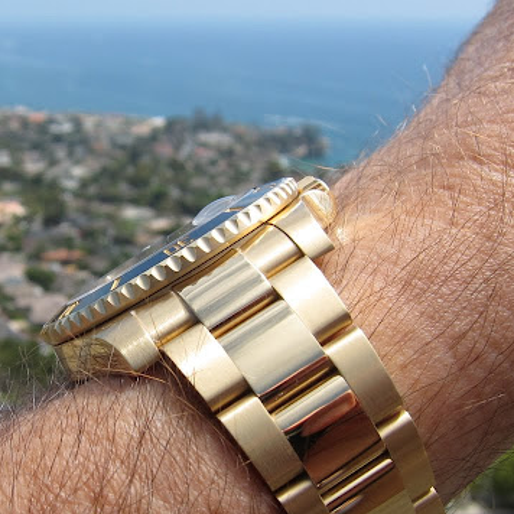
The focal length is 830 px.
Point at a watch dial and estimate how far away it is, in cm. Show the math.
Pixel: (163, 254)
Opposite edges: (48, 335), (290, 179)
Size in the image = √((290 − 48)² + (335 − 179)²) = 288 px
Real size ≈ 4.0 cm
Distance from the camera = focal length × real size / size in the image = 830 × 4.0 / 288 = 11.5 cm
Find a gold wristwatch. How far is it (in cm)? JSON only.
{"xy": [289, 399], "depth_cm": 10.5}
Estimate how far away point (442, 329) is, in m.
0.111
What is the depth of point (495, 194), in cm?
11.5
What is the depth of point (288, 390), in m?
0.105
